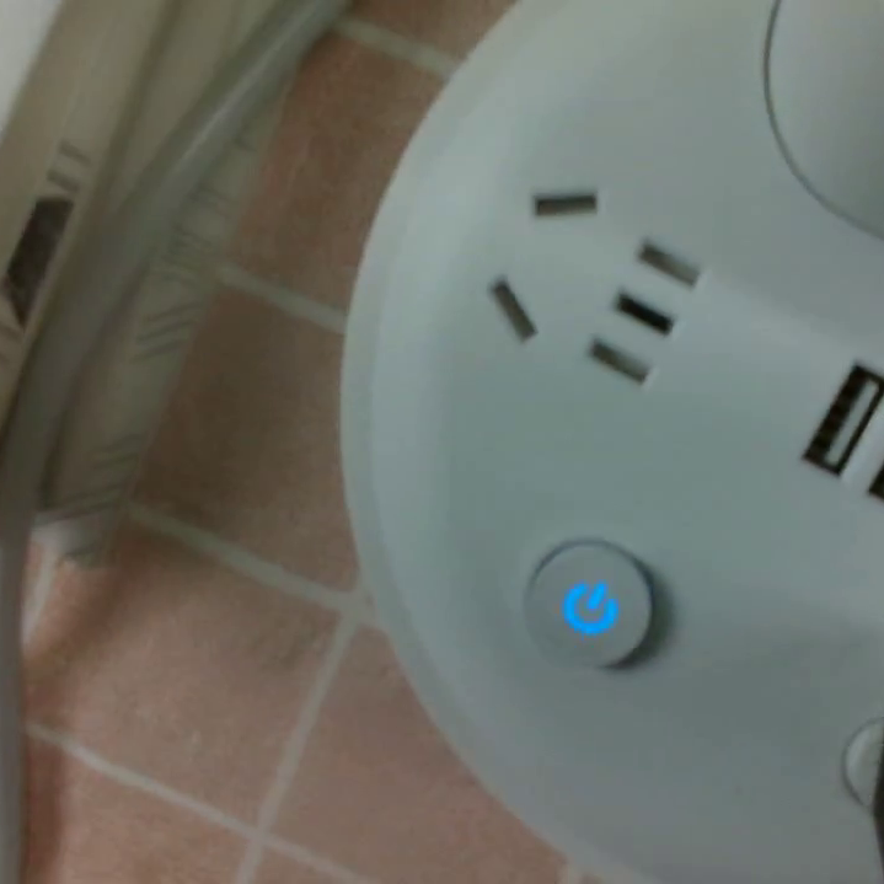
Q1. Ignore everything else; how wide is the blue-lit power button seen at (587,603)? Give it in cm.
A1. approximately 1.6 centimetres

